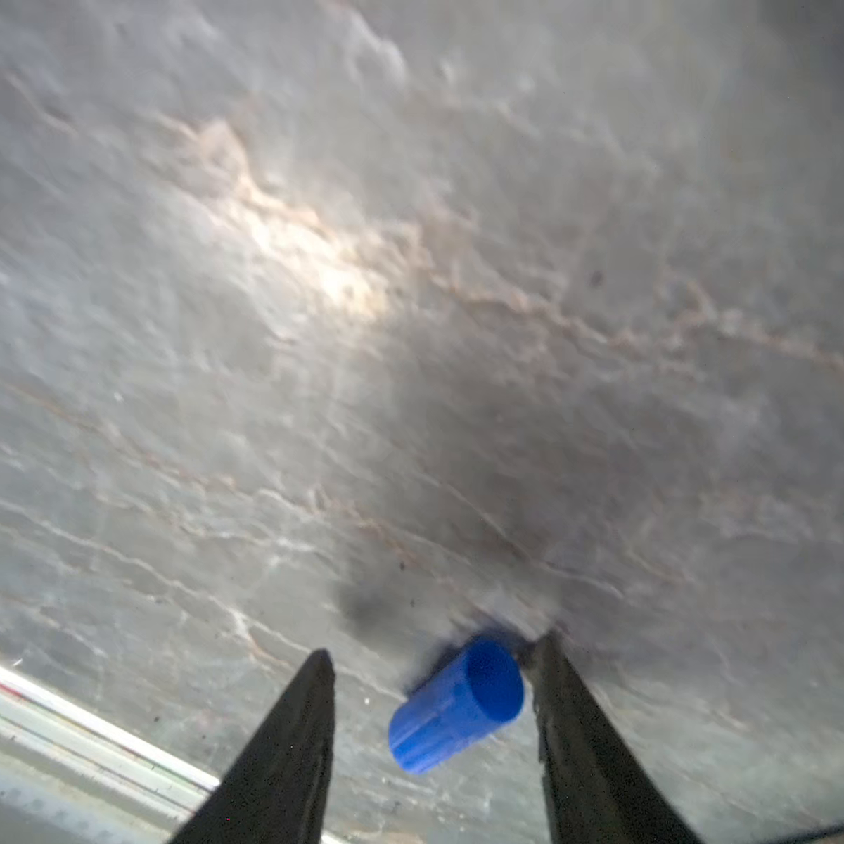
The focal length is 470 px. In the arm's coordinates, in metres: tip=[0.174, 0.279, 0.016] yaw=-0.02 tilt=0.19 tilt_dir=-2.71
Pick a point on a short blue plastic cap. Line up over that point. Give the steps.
Short blue plastic cap: pixel (471, 698)
Going straight down, the gripper lands at: (431, 672)
Offset right in the image ≈ 0.009 m
Offset up in the image ≈ 0.002 m
Image right, in the arm's axes = (cos(yaw), sin(yaw)) = (cos(-0.02), sin(-0.02)) = (1.000, -0.020)
Image up, in the arm's axes = (-sin(yaw), cos(yaw)) = (0.020, 1.000)
Move = offset right * image right + offset up * image up = 0.009 * (1.000, -0.020) + 0.002 * (0.020, 1.000) = (0.009, 0.002) m
Target = tip + move = (0.174, 0.279) + (0.009, 0.002) = (0.183, 0.281) m
Length of the move = sqrt(0.009^2 + 0.002^2) = 0.009 m
Lined up already (within 0.02 m)? 0.009 < 0.02, so yes
